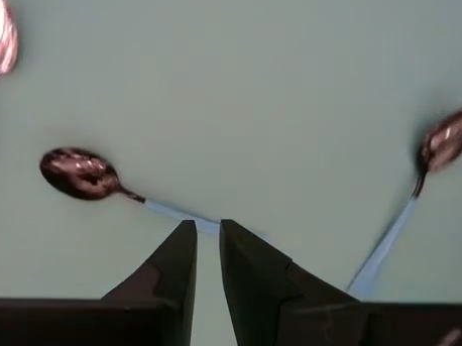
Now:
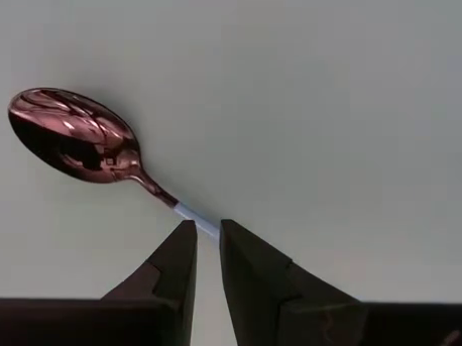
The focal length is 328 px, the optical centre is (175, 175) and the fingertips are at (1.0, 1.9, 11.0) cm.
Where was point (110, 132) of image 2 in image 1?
[97, 165]
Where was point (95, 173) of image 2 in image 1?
[93, 192]
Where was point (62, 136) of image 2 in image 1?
[70, 172]
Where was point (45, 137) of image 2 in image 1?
[60, 175]
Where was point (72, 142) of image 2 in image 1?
[79, 176]
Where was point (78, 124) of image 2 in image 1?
[78, 162]
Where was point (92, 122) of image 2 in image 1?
[88, 161]
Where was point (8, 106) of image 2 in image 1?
[39, 164]
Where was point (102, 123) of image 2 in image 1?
[93, 161]
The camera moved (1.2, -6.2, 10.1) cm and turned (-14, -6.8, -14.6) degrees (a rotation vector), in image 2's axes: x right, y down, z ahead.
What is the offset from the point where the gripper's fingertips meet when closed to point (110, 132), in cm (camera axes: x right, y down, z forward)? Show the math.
In image 1: (97, 165)
Lens distortion: small
With the camera's turn undone = (97, 165) rotated by (14, 6.8, 14.6) degrees = (150, 69)
Shift in y = 69 - 132 = -63 px
Pixels from centre = 69 - 175 = -106 px
Depth = (focal length × move down - pixels from centre × move ahead) / shift = (328 × (-6.2) - (-106) × 10.1) / (-63) = (-2033.6 - (-1070.6)) / (-63) = -963 / (-63) = 15.3 cm
Right of the camera = (x - centre x) × depth / focal length = (110 - 175) × 15.3 / 328 = -3.0 cm
Down from the camera = (y - centre y) × depth / focal length = (132 - 175) × 15.3 / 328 = -2.0 cm
From the fingertips = (right, down, depth) - fingertips = (-3.0, -2.0, 15.3) - (1.0, 1.9, 11.0) = (-4.0, -3.9, 4.3) cm
Would the fingertips close on that exact spot? no
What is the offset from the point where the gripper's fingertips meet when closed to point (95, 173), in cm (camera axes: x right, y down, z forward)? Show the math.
In image 1: (93, 192)
Lens distortion: small
With the camera's turn undone = (93, 192) rotated by (14, 6.8, 14.6) degrees = (140, 96)
Shift in y = 96 - 173 = -77 px
Pixels from centre = 96 - 175 = -79 px
Depth = (focal length × move down - pixels from centre × move ahead) / shift = (328 × (-6.2) - (-79) × 10.1) / (-77) = (-2033.6 - (-797.9)) / (-77) = -1235.7 / (-77) = 16.0 cm
Right of the camera = (x - centre x) × depth / focal length = (95 - 175) × 16.0 / 328 = -3.9 cm
Down from the camera = (y - centre y) × depth / focal length = (173 - 175) × 16.0 / 328 = -0.1 cm
From the fingertips = (right, down, depth) - fingertips = (-3.9, -0.1, 16.0) - (1.0, 1.9, 11.0) = (-4.9, -2.0, 5.0) cm
Would the fingertips close on that exact spot? no
